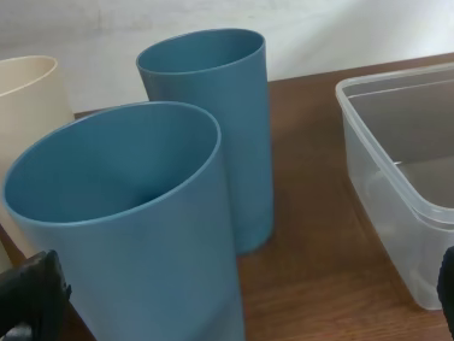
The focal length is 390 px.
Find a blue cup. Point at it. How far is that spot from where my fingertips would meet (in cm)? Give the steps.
Where the fingertips would meet: pixel (252, 269), depth ≈ 9.5 cm
Blue cup: pixel (117, 197), depth ≈ 23.0 cm
Forward = object depth − fingertip depth = 23.0 − 9.5 = 13.5 cm
Right of the fingertips ≈ -8.1 cm
Down from the fingertips ≈ 0.5 cm
Straight-line distance = √(forward² + right² + down²) = √(13.5² + (-8.1)² + 0.5²) = 15.8 cm
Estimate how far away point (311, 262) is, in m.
0.312
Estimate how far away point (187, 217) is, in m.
0.156
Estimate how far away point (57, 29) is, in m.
0.568
